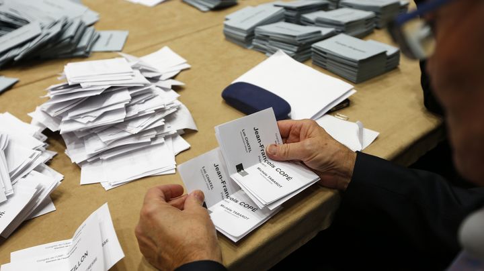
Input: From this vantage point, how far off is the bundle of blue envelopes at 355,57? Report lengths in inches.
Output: About 37.4 in
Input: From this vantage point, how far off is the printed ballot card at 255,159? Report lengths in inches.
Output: About 29.5 in
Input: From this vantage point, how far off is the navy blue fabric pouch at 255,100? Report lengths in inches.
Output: About 34.9 in
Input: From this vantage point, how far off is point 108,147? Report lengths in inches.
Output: About 32.1 in
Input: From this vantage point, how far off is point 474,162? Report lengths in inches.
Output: About 20.2 in
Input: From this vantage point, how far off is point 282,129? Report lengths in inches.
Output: About 30.8 in
